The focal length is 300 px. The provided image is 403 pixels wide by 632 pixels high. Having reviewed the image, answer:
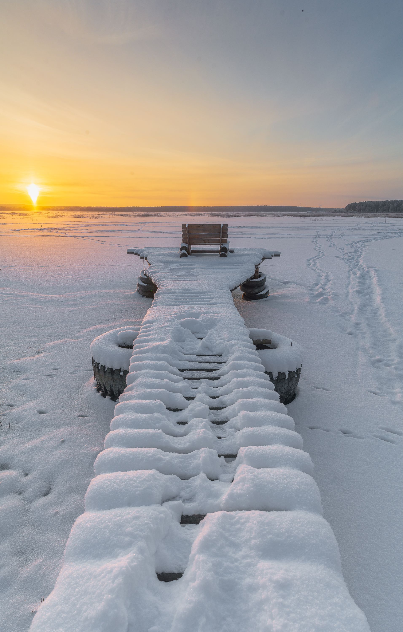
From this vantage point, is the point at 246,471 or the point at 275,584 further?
the point at 246,471

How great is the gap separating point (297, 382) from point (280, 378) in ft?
1.07

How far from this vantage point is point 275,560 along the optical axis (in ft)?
4.09

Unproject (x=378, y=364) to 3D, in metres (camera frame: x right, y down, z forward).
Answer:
(2.70, 0.74, 4.54)

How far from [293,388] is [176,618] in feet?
8.93

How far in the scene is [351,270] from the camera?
10883 mm

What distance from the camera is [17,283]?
29.0 feet

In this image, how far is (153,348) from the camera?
315cm

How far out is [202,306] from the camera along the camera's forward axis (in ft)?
14.7

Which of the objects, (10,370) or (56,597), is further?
(10,370)

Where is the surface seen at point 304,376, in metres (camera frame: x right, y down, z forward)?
(1.47, 0.86, 4.24)

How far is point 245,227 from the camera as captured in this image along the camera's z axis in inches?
1114

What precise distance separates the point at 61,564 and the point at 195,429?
121 cm

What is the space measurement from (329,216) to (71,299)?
185 ft

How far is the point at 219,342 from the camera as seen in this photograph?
11.3 ft

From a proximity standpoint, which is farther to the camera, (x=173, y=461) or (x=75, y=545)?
(x=173, y=461)

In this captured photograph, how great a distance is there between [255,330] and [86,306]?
4.62 meters

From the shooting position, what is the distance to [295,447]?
1.92 metres

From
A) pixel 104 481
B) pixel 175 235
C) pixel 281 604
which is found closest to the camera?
pixel 281 604

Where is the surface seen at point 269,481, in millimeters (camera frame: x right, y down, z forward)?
(365, 887, 1584)

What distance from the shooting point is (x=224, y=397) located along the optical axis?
99.3 inches

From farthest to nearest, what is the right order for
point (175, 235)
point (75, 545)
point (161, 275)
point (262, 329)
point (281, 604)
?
point (175, 235), point (161, 275), point (262, 329), point (75, 545), point (281, 604)

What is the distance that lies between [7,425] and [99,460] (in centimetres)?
202
